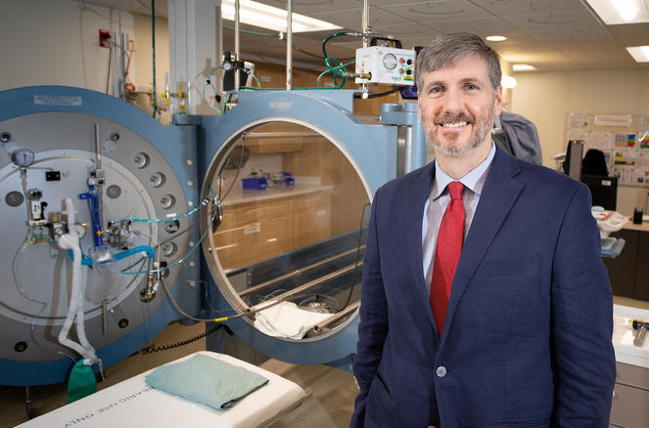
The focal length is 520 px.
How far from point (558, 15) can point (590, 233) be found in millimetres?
3428

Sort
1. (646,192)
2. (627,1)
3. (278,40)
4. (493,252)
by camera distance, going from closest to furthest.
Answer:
(493,252), (627,1), (278,40), (646,192)

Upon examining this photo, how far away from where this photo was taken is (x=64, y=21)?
3.67m

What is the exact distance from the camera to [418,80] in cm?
129

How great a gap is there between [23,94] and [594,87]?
8.04m

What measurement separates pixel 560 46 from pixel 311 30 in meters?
2.73

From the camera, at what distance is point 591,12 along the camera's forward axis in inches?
148

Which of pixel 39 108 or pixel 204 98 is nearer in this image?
pixel 39 108

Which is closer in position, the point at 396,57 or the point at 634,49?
the point at 396,57

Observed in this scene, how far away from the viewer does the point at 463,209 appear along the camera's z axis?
3.97 ft

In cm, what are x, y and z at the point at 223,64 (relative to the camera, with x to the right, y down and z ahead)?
(-46, -68, 239)

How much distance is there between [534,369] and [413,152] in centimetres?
89

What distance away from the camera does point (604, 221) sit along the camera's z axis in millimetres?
2935

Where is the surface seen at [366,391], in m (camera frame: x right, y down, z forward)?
(0.12, 0.49, 1.44)

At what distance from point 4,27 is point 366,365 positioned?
3312 mm

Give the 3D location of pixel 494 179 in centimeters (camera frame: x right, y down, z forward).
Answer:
(38, -8, 115)

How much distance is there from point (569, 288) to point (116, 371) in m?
2.73

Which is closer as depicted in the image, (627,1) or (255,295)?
(255,295)

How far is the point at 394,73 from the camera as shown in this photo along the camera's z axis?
2.00m

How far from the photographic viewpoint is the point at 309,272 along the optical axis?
287 centimetres

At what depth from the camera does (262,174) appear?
3.00m

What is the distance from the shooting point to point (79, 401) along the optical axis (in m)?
1.86

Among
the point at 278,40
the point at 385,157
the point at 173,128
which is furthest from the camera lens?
the point at 278,40
